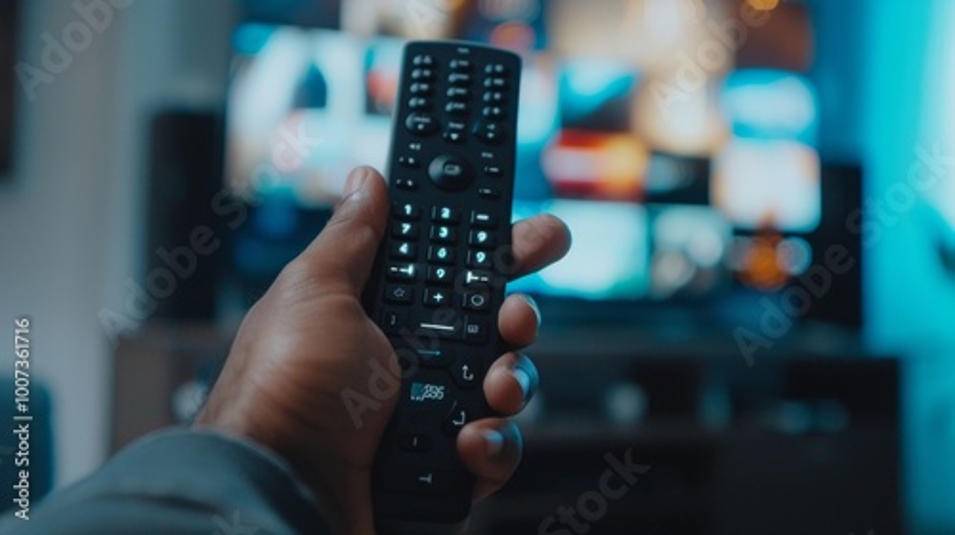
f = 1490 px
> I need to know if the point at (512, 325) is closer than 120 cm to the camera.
Yes
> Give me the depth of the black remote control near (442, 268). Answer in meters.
Looking through the camera, the black remote control near (442, 268) is about 0.574 m away.
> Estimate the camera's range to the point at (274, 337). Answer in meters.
The point at (274, 337) lies at roughly 0.558 m from the camera.
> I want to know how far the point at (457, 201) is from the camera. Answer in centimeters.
Seen from the camera, the point at (457, 201) lies at a depth of 58.5 cm.
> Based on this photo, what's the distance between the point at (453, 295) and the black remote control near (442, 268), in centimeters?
The distance from the point at (453, 295) to the black remote control near (442, 268) is 1.1 cm.
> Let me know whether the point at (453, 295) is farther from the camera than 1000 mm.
No
